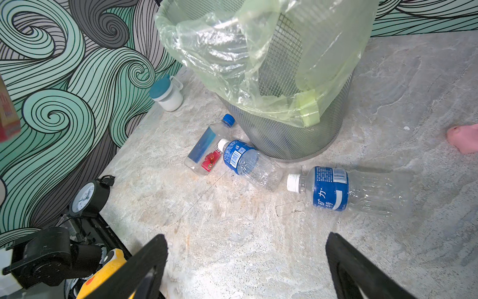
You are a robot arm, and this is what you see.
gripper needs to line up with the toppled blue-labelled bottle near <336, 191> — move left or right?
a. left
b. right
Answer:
b
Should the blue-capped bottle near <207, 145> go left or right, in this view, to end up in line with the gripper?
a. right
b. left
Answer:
a
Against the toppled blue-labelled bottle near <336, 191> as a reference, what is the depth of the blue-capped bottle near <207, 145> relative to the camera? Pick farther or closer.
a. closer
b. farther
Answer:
b
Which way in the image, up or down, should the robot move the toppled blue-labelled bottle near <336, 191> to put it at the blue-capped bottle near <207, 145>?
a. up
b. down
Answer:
a
